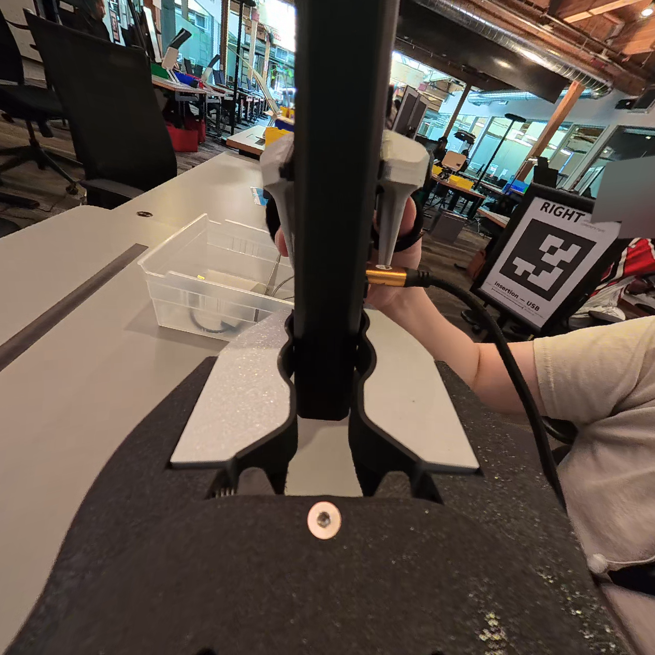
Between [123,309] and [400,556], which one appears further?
[123,309]

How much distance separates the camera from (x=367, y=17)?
0.061 metres

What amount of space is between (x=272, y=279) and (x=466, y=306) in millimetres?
2463

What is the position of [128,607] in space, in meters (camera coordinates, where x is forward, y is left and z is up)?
(0.040, 0.029, -0.040)

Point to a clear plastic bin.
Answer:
[184, 269]

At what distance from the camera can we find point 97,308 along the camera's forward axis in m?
0.384

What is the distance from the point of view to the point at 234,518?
4.9 cm

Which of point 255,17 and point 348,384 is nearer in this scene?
point 348,384

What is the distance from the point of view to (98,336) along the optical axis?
0.349 metres

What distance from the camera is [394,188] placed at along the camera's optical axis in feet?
0.372

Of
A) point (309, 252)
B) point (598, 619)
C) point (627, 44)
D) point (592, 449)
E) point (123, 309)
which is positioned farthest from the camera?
point (627, 44)

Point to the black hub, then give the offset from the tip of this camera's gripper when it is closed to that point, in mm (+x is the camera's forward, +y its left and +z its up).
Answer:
[336,177], offset (-68, -4, 33)

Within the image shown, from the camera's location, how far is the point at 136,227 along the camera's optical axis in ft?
1.917

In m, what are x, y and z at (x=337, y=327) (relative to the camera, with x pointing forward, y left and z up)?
(0.097, -0.004, 0.000)

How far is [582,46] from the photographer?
4.252 m

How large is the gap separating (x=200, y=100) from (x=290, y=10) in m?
2.454

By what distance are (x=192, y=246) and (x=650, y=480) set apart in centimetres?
63.6

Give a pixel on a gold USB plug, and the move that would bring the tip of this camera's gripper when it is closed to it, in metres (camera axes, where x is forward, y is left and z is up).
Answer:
[386, 277], offset (-0.032, -0.025, 0.012)

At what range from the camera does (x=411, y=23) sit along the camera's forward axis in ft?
15.273

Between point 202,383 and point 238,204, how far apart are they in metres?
1.033

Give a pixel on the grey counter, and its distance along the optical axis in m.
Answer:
(71,354), 0.319 m

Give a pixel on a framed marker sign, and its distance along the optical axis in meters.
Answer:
(546, 262), 0.674 meters
